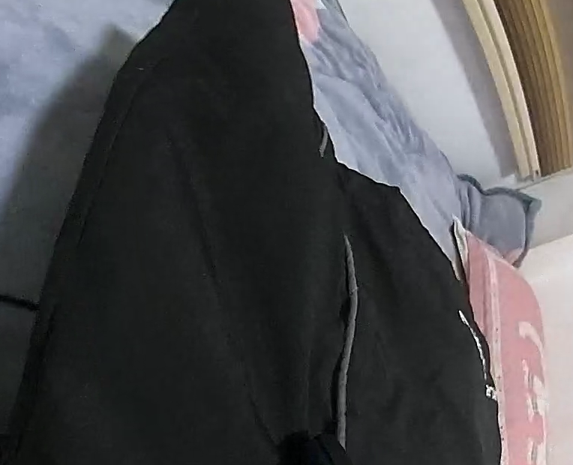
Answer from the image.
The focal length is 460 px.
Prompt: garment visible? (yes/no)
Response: Yes.

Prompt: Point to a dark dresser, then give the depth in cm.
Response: I can't answer that: there isn't a dark dresser in the photo.

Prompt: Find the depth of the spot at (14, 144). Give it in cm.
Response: Roughly 12.4 cm.

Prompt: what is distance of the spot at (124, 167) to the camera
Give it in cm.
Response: Roughly 12.0 cm.

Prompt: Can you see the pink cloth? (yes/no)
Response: Yes.

